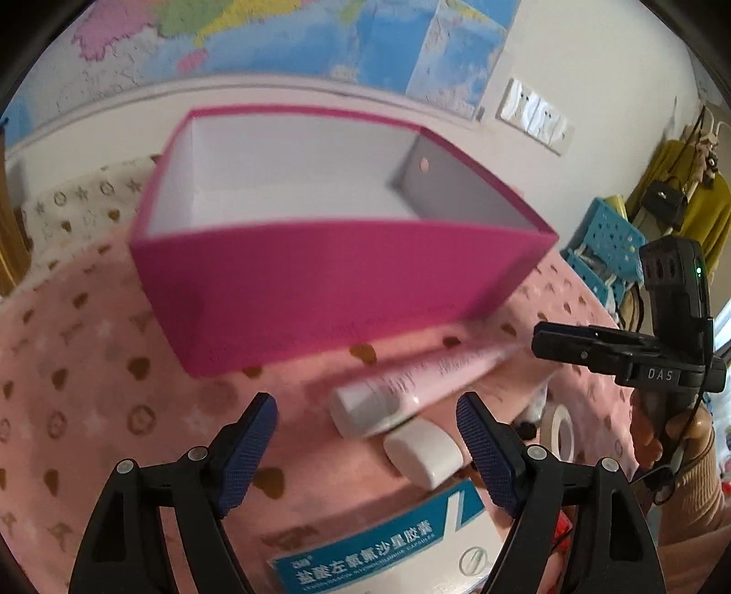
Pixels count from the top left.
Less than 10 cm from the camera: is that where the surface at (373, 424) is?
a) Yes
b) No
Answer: b
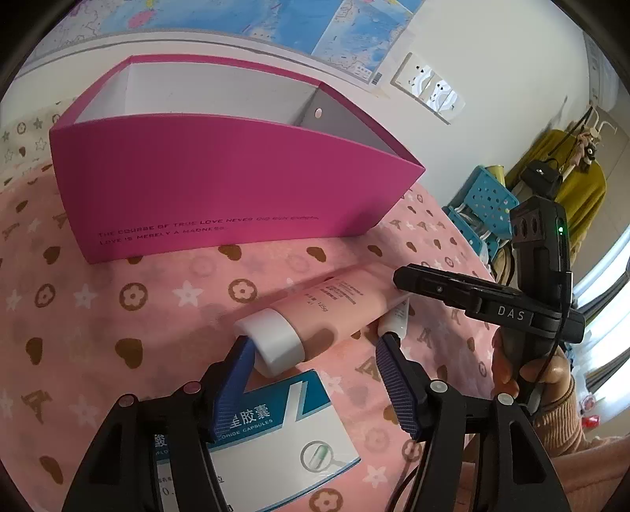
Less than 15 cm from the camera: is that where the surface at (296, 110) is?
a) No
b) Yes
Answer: a
